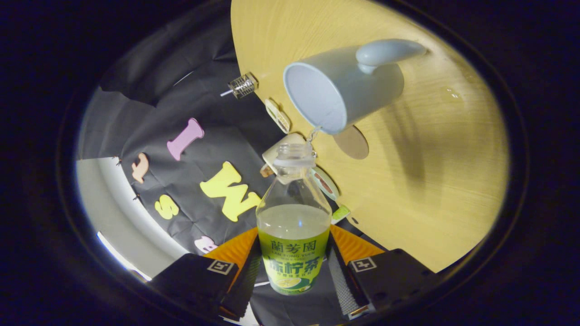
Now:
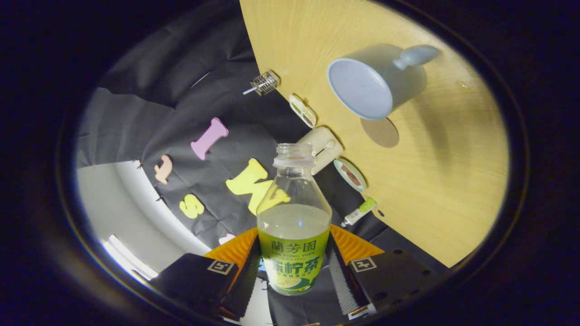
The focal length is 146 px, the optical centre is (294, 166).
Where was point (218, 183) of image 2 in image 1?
[192, 184]
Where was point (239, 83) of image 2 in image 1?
[220, 84]
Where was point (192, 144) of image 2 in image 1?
[168, 143]
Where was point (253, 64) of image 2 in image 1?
[235, 66]
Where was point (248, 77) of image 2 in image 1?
[228, 79]
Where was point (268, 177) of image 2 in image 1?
[242, 181]
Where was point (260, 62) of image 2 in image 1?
[241, 64]
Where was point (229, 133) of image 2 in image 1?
[205, 134]
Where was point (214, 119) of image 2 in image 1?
[191, 120]
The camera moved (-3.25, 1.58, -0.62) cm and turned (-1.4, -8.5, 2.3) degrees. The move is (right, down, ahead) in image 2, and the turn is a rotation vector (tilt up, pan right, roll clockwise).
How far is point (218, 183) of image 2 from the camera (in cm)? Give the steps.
In image 1: (192, 184)
Lens distortion: too large to triangulate
Depth ≈ 87.2 cm
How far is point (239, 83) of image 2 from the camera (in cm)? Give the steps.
In image 1: (220, 84)
Lens distortion: too large to triangulate
Depth ≈ 69.8 cm
